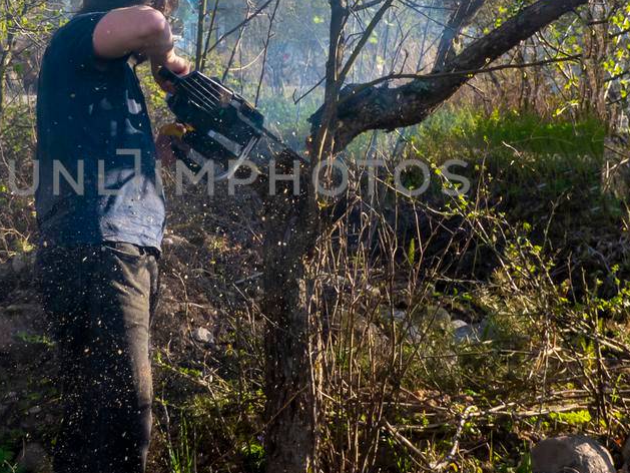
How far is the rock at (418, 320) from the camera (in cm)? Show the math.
Edges: (394, 324), (453, 318)
Physical size ≈ 23.9 cm
Apparent size = sqrt((453 - 394)^2 + (324 - 318)^2) = 59 px
Focal length ≈ 1010 px
Depth = focal length * physical size / apparent size = 1010 * 23.9 / 59 = 409.1 cm
